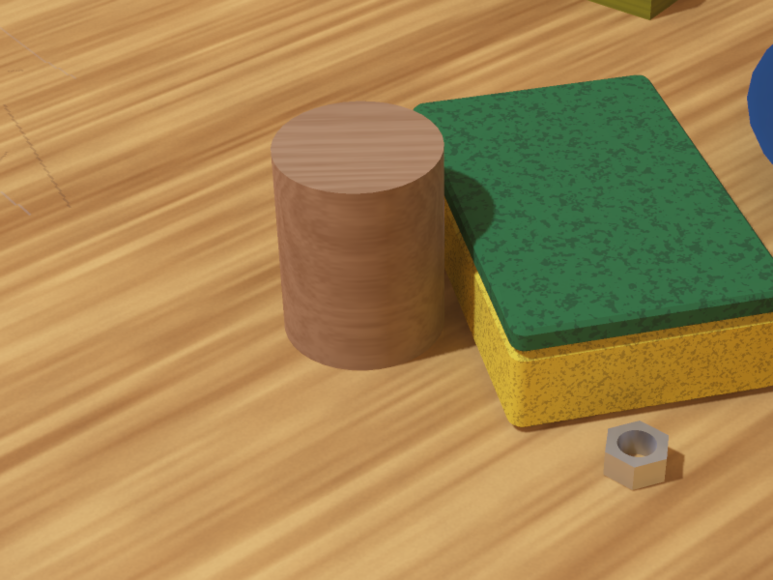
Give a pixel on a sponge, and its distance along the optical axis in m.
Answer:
[598, 252], 0.362 m

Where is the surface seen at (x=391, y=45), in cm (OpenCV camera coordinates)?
(0.2, -7.4, 49.9)

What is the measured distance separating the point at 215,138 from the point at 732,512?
0.629 feet

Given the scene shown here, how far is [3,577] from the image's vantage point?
1.074 feet

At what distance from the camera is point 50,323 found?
15.47 inches

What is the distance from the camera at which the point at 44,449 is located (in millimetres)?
357

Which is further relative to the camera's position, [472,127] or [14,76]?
[14,76]

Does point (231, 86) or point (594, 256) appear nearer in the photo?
point (594, 256)

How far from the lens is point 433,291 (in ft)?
1.226

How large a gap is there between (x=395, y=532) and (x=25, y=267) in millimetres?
133

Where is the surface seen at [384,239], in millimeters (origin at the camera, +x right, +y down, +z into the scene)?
(-1, -11, 355)

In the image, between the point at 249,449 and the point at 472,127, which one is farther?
the point at 472,127

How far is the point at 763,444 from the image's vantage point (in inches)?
13.90

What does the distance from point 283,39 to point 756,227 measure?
0.540ft

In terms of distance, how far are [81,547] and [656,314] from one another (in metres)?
0.129

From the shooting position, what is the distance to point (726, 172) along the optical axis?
0.438 meters

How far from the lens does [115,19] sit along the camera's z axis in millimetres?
517

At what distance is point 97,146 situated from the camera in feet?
1.498
